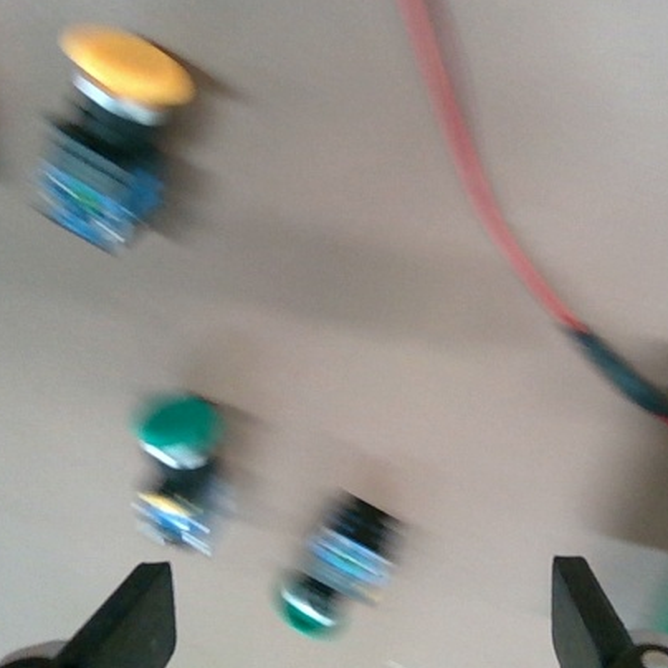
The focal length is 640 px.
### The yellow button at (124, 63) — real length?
Approximately 52 millimetres.

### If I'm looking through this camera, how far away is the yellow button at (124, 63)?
Approximately 232 millimetres.

